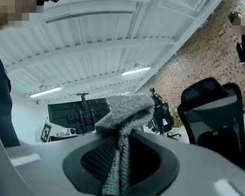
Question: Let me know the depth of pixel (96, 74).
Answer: Around 333.9 cm.

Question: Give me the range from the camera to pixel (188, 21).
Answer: Around 173.9 cm.

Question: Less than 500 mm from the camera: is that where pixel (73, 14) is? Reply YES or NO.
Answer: NO.

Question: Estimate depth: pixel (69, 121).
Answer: Around 144.5 cm.

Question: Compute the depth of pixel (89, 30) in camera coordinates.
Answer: Around 151.1 cm.

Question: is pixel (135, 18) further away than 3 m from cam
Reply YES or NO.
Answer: NO.

